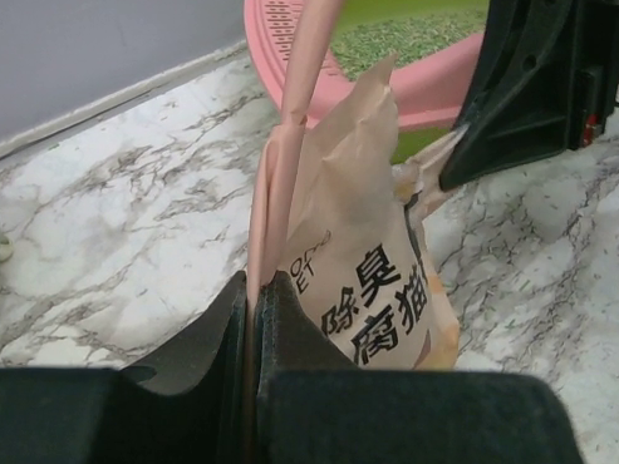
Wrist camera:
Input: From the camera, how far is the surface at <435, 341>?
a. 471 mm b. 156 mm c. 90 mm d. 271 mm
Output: d
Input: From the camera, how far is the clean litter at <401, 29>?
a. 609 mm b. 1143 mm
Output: a
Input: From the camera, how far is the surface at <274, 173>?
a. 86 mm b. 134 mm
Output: b
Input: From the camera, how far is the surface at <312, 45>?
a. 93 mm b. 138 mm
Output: b
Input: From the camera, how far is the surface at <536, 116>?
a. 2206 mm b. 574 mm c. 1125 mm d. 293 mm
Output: d
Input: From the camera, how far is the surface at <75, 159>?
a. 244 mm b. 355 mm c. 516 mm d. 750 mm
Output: c
